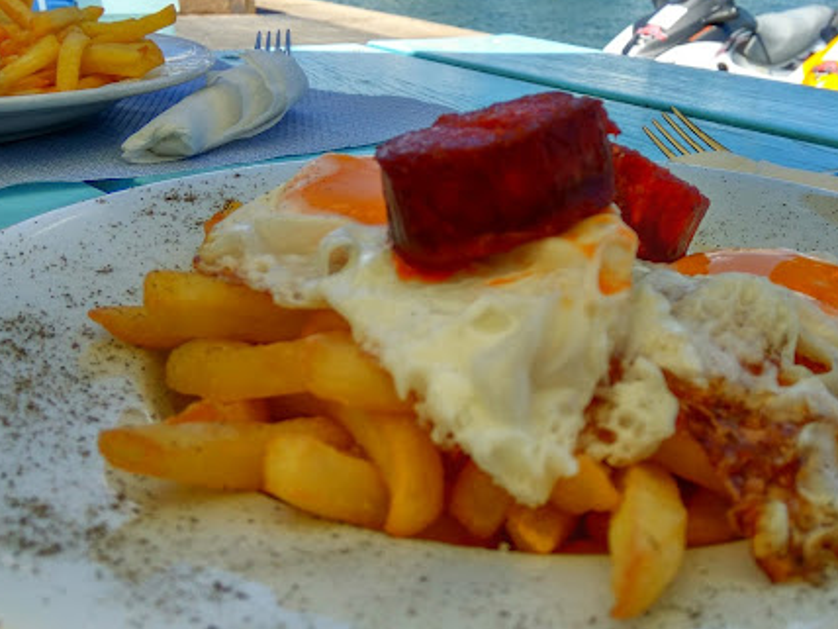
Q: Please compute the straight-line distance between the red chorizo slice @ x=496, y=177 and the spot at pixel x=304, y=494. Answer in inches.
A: ~3 inches
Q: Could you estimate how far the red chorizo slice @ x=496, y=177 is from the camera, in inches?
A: ~13 inches
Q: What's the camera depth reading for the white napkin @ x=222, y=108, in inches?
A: ~24 inches
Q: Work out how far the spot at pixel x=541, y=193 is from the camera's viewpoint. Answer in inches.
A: ~13 inches
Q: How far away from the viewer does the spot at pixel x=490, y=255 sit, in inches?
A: ~13 inches
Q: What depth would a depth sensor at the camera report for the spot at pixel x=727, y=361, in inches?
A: ~13 inches
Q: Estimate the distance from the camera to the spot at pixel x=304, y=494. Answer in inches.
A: ~12 inches
